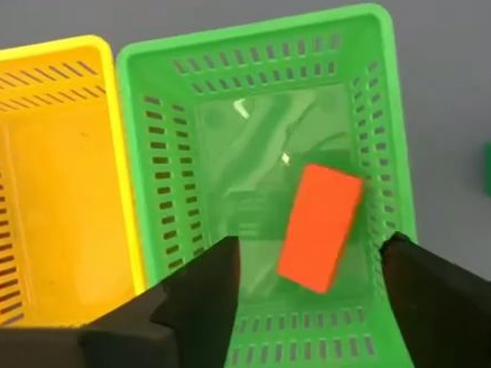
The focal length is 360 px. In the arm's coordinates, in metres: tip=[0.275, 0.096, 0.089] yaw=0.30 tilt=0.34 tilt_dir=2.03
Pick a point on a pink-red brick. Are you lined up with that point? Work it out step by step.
Pink-red brick: pixel (321, 226)
Spot straight below the gripper: (306, 229)
Gap right in the picture ≈ 0.008 m
Gap up in the picture ≈ 0.002 m
Picture right, in the arm's axes = (cos(yaw), sin(yaw)) = (cos(0.30), sin(0.30)) = (0.955, 0.296)
Picture up, in the arm's axes = (-sin(yaw), cos(yaw)) = (-0.296, 0.955)
Move = gap right × picture right + gap up × picture up = 0.008 × (0.955, 0.296) + 0.002 × (-0.296, 0.955) = (0.007, 0.004) m
New position = tip + move = (0.275, 0.096) + (0.007, 0.004) = (0.282, 0.100) m
Distance to move = √(0.007² + 0.004²) = 0.008 m
Lined up (within 0.02 m)? 0.008 < 0.02, so yes
